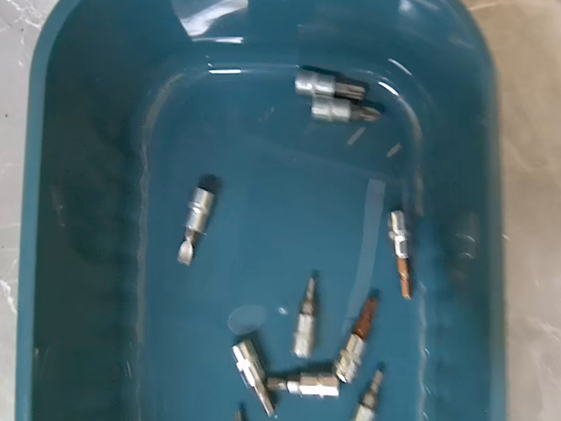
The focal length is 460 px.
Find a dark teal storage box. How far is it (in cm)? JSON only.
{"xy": [81, 223], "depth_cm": 18.8}
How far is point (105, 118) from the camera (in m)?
0.205
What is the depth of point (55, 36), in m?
0.162
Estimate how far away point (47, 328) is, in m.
0.167
